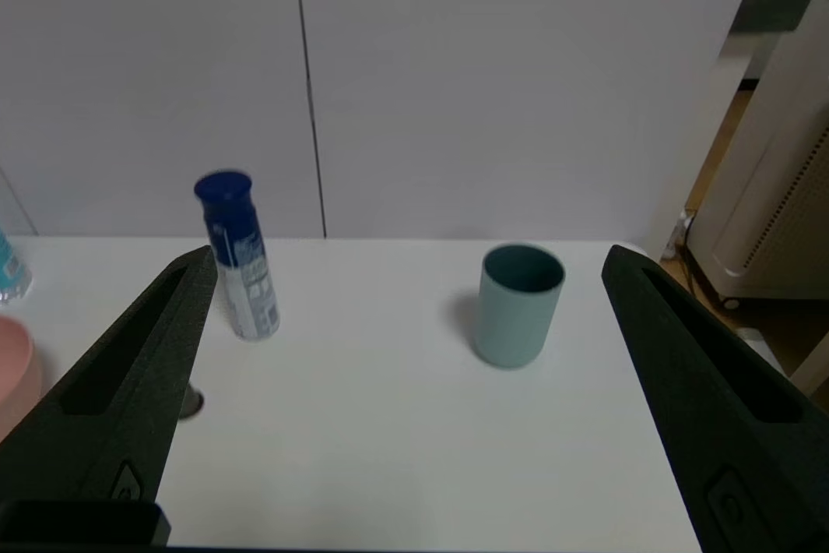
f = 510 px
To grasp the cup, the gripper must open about 2.6 inches.
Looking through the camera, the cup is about 16.6 inches away.
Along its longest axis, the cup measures 4.7 inches.
